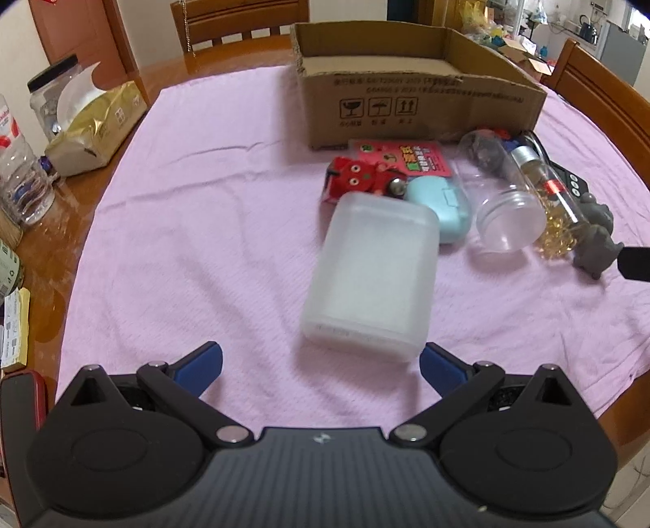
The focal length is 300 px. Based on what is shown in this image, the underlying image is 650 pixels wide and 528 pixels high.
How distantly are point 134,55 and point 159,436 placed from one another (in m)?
2.450

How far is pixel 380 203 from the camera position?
0.167m

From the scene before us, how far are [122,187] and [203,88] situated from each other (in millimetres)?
210

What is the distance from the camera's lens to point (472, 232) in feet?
0.679

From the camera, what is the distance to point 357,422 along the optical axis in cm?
14.5

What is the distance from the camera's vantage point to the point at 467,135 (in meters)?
0.251

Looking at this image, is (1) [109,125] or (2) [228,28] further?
(2) [228,28]

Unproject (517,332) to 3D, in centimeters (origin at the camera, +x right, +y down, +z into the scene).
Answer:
(12.8, 3.8, 16.5)

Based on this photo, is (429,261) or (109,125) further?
(109,125)

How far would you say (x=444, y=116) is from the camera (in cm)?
23.4

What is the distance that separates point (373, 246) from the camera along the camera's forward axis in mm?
155

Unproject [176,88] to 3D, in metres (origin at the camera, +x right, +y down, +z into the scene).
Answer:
(-0.227, -0.291, 0.372)

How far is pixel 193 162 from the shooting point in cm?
26.0

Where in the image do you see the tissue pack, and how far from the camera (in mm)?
(98, 126), 250 mm

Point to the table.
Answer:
[49,260]

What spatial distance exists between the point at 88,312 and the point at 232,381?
0.135 meters

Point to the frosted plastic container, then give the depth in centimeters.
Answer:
[372,280], 14.7 centimeters

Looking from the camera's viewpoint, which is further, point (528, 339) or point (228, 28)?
point (228, 28)

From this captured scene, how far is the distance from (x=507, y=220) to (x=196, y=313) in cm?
21.2

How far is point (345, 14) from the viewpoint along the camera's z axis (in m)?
1.466
